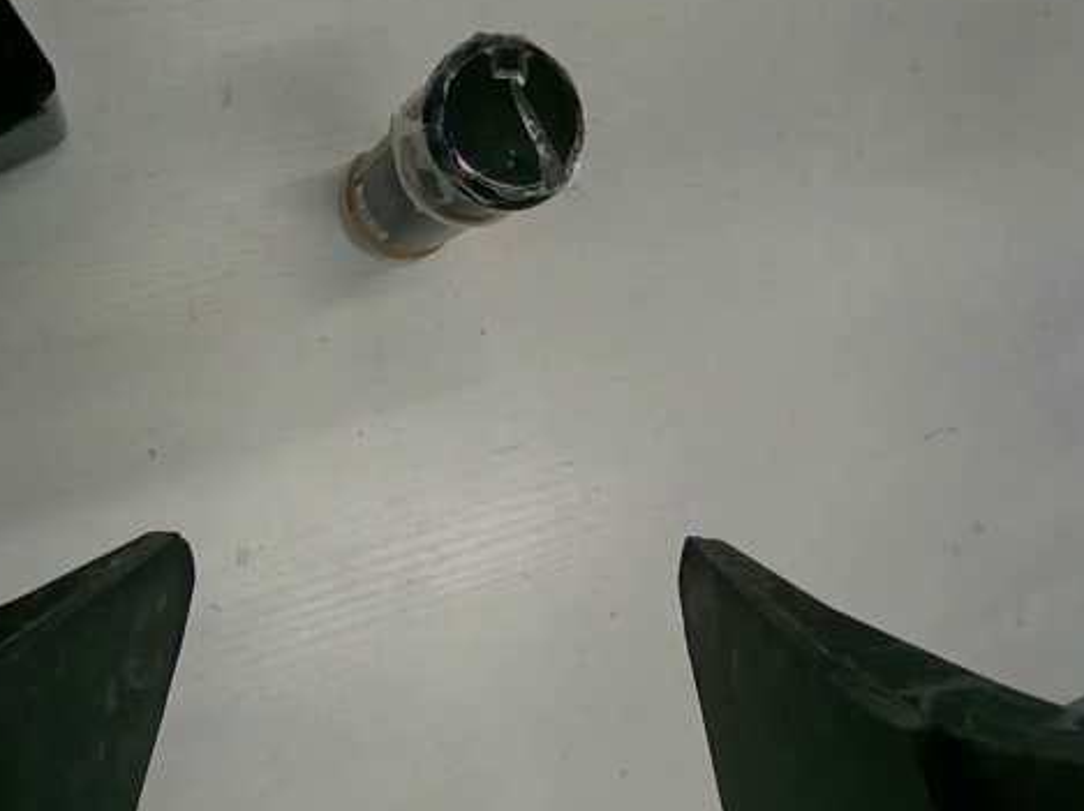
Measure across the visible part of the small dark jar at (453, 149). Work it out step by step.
Real size: about 4.0 cm
Endpoints: (403, 105), (522, 211)
Size in pixels = sqrt((522 - 403)^2 + (211 - 105)^2) = 159 px
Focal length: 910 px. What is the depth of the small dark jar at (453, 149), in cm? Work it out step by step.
Distance = focal length * real size / size in pixels = 910 * 4.0 / 159 = 22.9 cm
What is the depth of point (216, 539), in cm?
30.2
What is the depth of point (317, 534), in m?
0.313
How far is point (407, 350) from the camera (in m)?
0.319
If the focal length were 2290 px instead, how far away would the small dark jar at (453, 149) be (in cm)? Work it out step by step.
Distance = focal length * real size / size in pixels = 2290 * 4.0 / 159 = 57.6 cm
